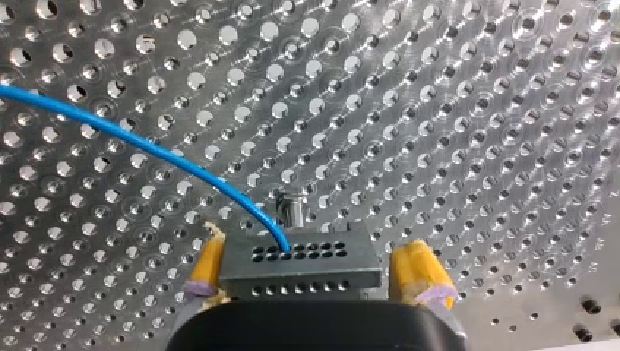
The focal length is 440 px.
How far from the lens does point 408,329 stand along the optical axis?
8.2cm

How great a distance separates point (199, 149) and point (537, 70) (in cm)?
19.4

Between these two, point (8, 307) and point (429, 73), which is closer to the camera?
point (429, 73)

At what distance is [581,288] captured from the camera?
0.332m

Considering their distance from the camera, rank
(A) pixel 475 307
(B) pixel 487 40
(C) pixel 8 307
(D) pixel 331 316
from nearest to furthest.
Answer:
(D) pixel 331 316 → (B) pixel 487 40 → (C) pixel 8 307 → (A) pixel 475 307

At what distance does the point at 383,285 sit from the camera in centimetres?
28.3

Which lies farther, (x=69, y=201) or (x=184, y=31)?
(x=69, y=201)

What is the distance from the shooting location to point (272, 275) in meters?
0.129

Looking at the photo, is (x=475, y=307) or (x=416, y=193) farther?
(x=475, y=307)

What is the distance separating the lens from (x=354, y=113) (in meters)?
0.248

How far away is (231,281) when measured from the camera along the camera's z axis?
0.421 ft

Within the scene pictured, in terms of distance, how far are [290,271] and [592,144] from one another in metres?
0.235

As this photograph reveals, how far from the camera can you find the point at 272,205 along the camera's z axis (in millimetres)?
270

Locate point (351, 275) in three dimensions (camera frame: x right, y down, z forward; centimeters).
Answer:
(1.2, 2.7, 13.6)

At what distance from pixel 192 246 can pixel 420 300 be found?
0.627 feet

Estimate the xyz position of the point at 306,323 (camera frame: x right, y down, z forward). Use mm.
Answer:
(-1, 25, 81)

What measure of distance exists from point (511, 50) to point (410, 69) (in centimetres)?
5.6

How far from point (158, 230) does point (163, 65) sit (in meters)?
0.100

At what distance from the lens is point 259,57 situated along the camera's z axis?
0.743 feet

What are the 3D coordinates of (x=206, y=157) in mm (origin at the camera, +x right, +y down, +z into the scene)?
(-59, -17, 250)

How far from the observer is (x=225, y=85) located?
0.231 meters

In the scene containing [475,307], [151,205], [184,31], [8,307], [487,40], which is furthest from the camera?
[475,307]

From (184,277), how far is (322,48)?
0.548ft
